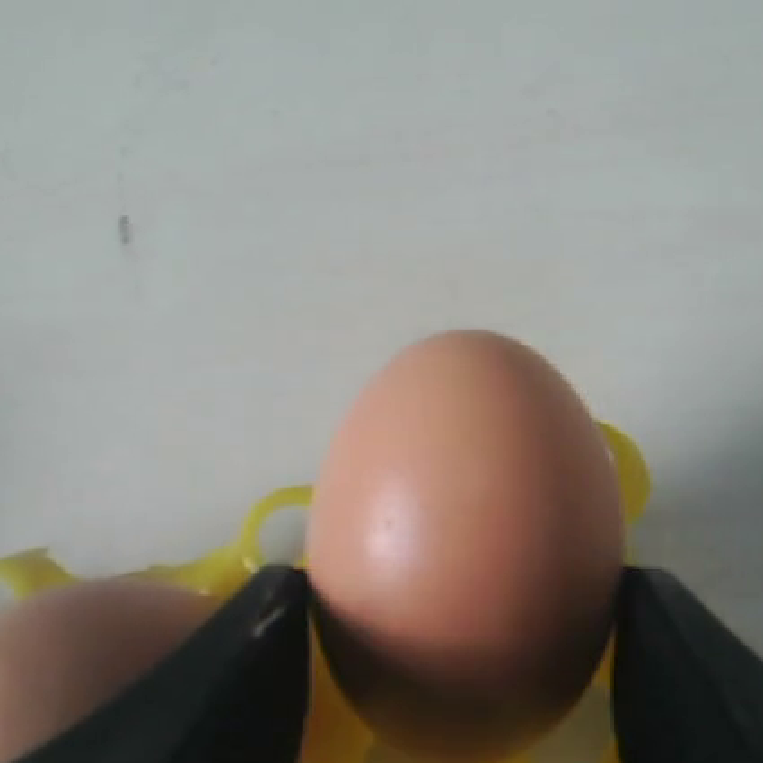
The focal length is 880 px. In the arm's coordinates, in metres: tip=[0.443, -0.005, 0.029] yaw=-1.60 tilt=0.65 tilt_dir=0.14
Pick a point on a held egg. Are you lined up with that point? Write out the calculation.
Held egg: at (465, 487)
Going straight down, the gripper lands at: (467, 627)
Offset right in the image ≈ 0.003 m
Offset up in the image ≈ 0.015 m
Image right, in the arm's axes = (cos(yaw), sin(yaw)) = (cos(-1.60), sin(-1.60)) = (-0.029, -1.000)
Image up, in the arm's axes = (-sin(yaw), cos(yaw)) = (1.000, -0.029)
Move = offset right × image right + offset up × image up = 0.003 × (-0.029, -1.000) + 0.015 × (1.000, -0.029) = (0.015, -0.003) m
Goal = tip + move = (0.443, -0.005) + (0.015, -0.003) = (0.458, -0.008) m
Length of the move = √(0.015² + (-0.003)²) = 0.015 m
Lined up (within 0.02 m)? 0.015 < 0.02, so yes
